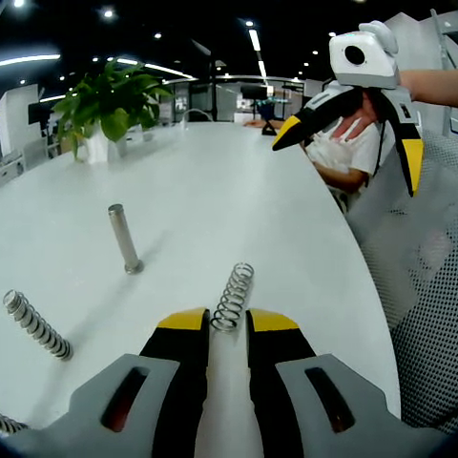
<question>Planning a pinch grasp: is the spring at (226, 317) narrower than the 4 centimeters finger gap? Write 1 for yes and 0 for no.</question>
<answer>1</answer>
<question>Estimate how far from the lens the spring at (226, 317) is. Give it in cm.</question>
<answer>12.0 centimeters or so.</answer>
